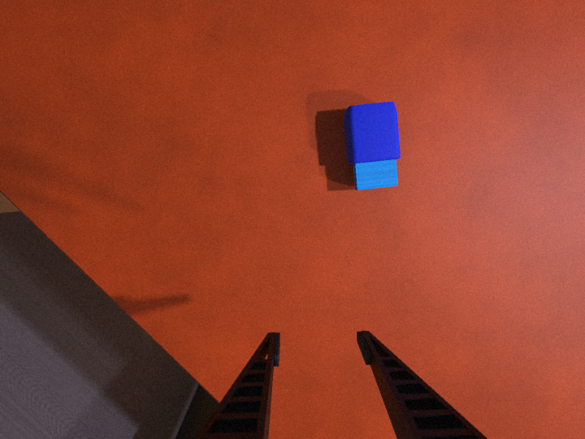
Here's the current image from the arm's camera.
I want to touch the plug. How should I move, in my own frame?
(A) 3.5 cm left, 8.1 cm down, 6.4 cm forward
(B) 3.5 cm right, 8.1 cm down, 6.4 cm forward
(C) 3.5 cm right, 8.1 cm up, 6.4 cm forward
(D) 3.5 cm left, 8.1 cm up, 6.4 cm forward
(C) 3.5 cm right, 8.1 cm up, 6.4 cm forward

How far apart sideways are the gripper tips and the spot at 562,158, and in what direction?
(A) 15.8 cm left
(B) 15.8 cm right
(B) 15.8 cm right

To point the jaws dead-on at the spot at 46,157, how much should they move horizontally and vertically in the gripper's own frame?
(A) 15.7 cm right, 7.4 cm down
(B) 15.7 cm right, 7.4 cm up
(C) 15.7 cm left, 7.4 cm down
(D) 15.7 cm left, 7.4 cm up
(D) 15.7 cm left, 7.4 cm up

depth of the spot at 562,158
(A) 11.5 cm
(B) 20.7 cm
(B) 20.7 cm

